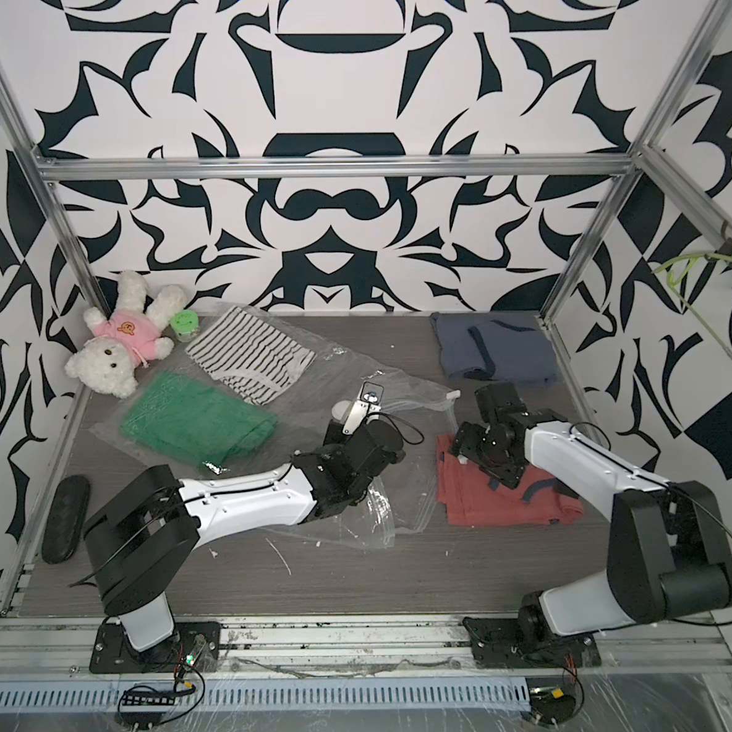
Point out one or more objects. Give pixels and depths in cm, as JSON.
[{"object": "blue tank top", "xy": [480, 345], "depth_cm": 114.7}, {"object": "clear plastic vacuum bag", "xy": [253, 392], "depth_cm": 105.2}, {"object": "striped white black garment", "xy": [261, 362], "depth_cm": 111.6}]
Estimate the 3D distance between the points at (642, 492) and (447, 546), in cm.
45.0
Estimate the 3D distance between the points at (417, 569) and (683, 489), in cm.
47.8
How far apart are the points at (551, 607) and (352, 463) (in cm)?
33.9
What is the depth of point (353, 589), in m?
0.818
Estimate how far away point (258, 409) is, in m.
1.027
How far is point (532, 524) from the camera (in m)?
0.885
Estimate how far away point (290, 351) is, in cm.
113.3
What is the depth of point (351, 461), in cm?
63.3
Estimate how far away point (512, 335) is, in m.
1.160
